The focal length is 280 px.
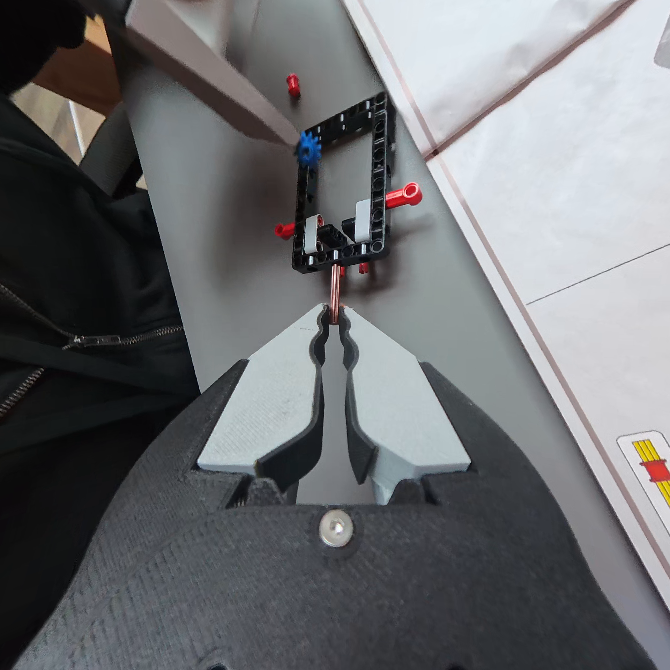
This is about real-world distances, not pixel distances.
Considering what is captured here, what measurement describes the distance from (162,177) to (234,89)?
20.2 centimetres

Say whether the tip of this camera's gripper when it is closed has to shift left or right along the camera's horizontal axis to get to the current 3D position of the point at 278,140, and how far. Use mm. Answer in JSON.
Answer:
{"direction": "left", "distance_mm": 24}

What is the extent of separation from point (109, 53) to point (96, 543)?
106.2 cm

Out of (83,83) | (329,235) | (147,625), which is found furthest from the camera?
(83,83)

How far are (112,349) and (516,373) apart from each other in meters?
0.322

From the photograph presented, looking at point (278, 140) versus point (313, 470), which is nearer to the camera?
point (278, 140)

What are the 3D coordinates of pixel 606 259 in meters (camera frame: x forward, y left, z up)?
(0.109, -0.106, 0.030)

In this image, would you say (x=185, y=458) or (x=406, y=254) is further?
(x=406, y=254)

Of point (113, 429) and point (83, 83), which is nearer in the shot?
point (113, 429)

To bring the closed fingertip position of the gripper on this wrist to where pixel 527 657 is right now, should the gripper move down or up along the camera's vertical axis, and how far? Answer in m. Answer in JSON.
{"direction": "down", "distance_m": 0.057}

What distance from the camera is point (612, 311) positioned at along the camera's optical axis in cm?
11.0

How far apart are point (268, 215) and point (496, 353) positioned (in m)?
0.170

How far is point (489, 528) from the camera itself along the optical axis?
2.09 inches

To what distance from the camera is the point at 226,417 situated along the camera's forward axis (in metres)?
0.075

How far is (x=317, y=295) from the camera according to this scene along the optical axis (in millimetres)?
186

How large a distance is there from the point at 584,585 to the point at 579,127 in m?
0.148

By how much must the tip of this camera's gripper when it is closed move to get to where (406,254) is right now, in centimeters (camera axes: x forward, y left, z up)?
(0.0, -3.9, 3.0)

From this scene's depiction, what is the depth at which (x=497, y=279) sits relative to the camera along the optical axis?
0.423ft

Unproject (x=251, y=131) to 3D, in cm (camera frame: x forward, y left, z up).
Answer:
(12.4, 3.7, 9.0)

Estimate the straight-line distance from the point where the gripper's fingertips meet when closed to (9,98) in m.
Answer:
0.380

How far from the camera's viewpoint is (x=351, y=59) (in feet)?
0.517

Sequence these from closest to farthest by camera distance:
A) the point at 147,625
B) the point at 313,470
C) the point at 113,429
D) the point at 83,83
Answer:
1. the point at 147,625
2. the point at 313,470
3. the point at 113,429
4. the point at 83,83

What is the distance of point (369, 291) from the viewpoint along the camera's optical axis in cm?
16.7

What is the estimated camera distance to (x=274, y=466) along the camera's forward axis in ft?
0.214

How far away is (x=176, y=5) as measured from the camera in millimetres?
98

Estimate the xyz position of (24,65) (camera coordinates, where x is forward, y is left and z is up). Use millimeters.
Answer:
(235, 260, 226)

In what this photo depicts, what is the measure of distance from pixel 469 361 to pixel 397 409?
3.24 inches
